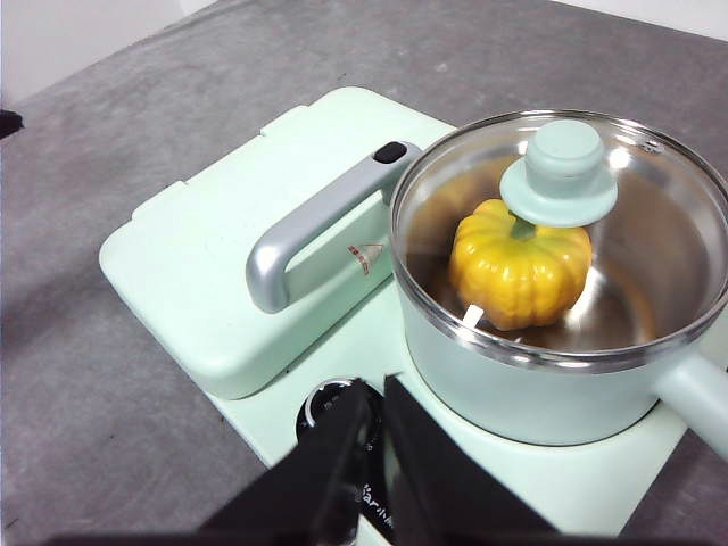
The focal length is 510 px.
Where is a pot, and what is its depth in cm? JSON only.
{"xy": [570, 381], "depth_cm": 21.0}
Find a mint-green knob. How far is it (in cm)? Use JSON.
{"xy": [560, 187], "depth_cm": 21.6}
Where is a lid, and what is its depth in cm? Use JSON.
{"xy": [648, 255], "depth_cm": 27.5}
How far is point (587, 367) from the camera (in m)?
0.201
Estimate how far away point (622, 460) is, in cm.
25.5
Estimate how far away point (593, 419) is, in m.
0.238
